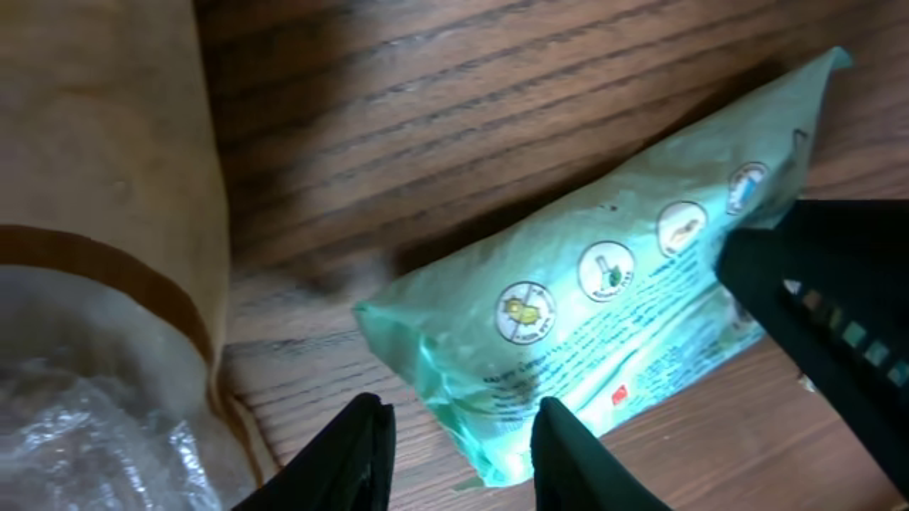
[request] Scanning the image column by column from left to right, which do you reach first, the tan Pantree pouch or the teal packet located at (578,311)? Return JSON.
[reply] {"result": "the tan Pantree pouch"}
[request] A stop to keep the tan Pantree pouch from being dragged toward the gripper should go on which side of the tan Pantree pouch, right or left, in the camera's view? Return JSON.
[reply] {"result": "right"}
